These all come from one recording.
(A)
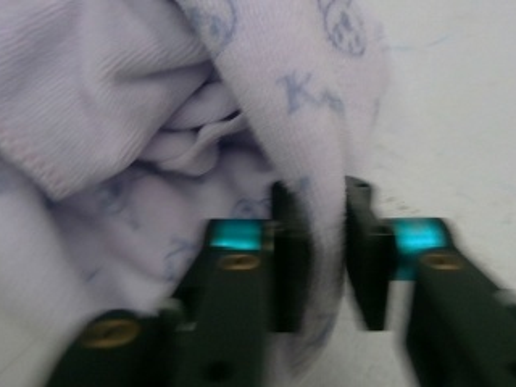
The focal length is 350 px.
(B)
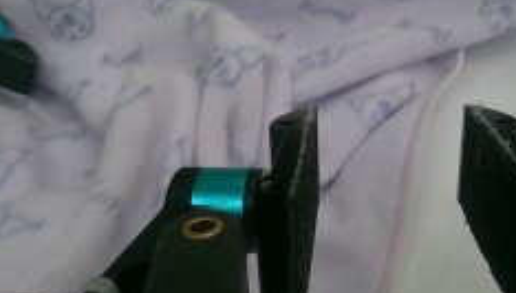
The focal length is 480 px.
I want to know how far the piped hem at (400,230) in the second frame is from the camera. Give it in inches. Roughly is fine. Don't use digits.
Seven inches
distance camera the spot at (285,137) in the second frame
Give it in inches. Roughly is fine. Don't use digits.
Four inches
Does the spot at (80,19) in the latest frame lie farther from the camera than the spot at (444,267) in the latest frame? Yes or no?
Yes
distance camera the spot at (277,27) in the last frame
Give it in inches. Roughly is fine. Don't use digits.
Nine inches
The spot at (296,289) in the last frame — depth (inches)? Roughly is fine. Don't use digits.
Three inches
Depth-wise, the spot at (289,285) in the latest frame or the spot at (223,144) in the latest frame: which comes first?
The spot at (289,285) in the latest frame
